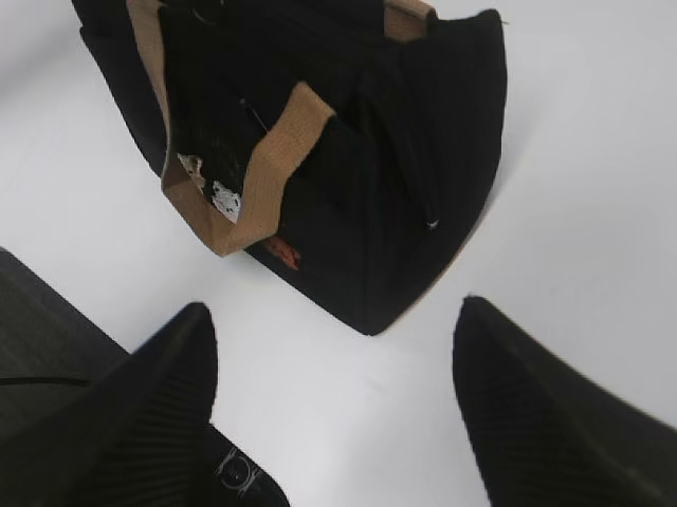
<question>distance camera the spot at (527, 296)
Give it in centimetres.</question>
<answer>Around 38.5cm.</answer>
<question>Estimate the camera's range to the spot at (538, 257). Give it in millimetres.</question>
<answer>Depth: 394mm.</answer>
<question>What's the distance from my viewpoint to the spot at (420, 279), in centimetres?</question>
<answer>Around 35.8cm.</answer>
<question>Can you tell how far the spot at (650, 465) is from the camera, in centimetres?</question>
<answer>Close to 6.2cm.</answer>
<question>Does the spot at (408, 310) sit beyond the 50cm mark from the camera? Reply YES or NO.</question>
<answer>NO.</answer>
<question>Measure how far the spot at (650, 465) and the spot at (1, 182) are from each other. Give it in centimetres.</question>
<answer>Looks like 56.3cm.</answer>
